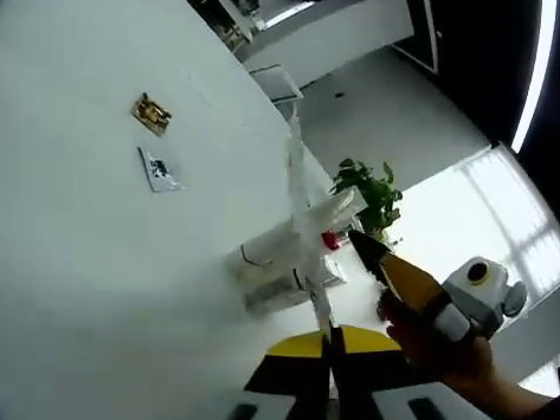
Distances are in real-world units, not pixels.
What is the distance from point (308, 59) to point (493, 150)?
8.040 ft

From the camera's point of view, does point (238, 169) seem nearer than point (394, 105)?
Yes

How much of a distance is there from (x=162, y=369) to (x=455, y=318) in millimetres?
226

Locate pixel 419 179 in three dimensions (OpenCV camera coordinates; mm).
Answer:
(1499, -344, 2388)

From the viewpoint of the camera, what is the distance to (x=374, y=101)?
2.989 metres

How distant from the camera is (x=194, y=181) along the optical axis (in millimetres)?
342

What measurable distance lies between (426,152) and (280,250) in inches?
110.12

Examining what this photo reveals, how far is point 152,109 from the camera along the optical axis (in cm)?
31.2

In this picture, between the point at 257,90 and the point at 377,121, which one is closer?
the point at 257,90

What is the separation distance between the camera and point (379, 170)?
2649 mm

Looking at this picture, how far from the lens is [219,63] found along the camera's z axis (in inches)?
28.00

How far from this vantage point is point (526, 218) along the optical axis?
1.615 m

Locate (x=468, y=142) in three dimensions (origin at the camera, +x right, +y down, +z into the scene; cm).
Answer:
(213.9, -81.2, 221.1)

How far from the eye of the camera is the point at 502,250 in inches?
66.68

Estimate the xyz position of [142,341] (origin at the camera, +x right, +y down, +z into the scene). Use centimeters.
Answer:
(-11.7, 10.4, 16.1)

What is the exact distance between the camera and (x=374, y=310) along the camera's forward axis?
3.108ft

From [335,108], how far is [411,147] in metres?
1.233

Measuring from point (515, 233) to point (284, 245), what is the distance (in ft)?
8.843

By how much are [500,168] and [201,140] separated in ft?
9.729

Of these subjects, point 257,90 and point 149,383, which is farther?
point 257,90

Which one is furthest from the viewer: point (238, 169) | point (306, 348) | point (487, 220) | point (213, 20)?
point (213, 20)

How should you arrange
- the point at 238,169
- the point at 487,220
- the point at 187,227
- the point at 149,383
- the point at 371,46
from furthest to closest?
the point at 371,46 → the point at 487,220 → the point at 238,169 → the point at 187,227 → the point at 149,383

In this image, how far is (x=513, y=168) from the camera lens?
1827 mm
